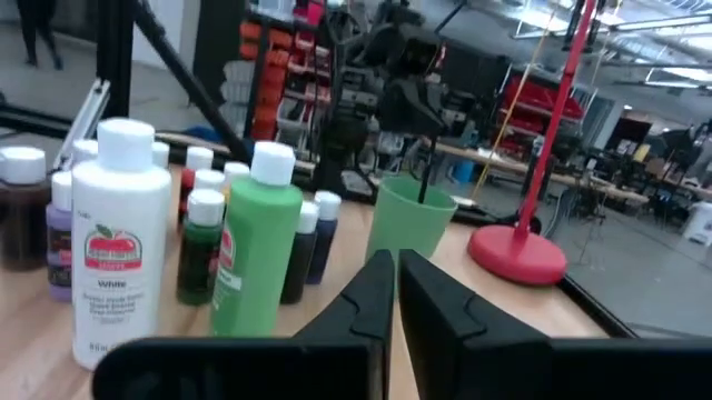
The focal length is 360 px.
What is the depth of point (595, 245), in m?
3.707
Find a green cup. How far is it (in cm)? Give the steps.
Pixel: (408, 223)
Edge pixels: (374, 214), (443, 232)
Size in the image = sqrt((443 - 374)^2 + (232 - 214)^2) = 71 px
Actual size ≈ 7.2 cm
Depth = focal length * actual size / size in the image = 360 * 7.2 / 71 = 36.5 cm
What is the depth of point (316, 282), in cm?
38.9
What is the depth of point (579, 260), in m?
3.161
